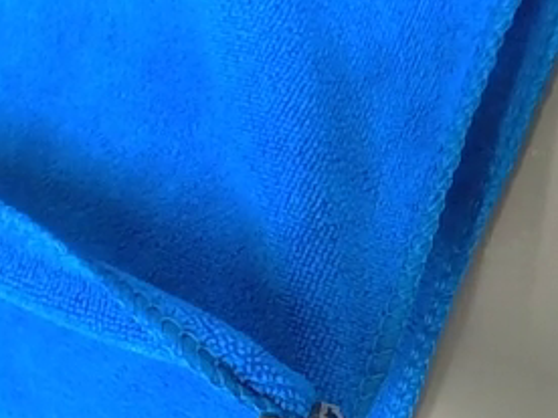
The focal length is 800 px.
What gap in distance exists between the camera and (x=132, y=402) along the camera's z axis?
8.95 inches

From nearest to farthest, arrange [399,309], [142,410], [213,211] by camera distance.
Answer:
[399,309] < [213,211] < [142,410]

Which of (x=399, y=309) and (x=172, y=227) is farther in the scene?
(x=172, y=227)

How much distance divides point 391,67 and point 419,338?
0.06 metres

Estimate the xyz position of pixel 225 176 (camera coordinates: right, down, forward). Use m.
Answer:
(-0.013, -0.008, 0.203)

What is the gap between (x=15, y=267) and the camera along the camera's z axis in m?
0.19

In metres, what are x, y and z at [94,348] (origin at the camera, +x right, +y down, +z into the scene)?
(-0.055, 0.042, 0.234)

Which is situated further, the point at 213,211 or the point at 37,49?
the point at 37,49

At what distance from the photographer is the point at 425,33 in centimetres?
18.3

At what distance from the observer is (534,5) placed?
0.564 ft

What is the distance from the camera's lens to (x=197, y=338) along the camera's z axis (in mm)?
165

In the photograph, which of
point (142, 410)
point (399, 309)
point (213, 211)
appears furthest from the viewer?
point (142, 410)

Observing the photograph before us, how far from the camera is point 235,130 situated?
0.663 ft

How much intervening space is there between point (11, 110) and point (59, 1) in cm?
3.4

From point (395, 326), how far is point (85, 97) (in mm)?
108

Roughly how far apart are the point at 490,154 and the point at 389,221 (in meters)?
0.03

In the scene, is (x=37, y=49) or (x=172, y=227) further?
(x=37, y=49)

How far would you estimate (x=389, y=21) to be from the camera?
0.19 m

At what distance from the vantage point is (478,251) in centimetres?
18.1

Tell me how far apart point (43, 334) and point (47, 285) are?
62 millimetres

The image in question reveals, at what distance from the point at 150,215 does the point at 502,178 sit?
0.09 m

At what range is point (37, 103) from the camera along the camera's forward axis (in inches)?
9.23

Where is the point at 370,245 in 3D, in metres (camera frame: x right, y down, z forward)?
(0.022, 0.009, 0.184)
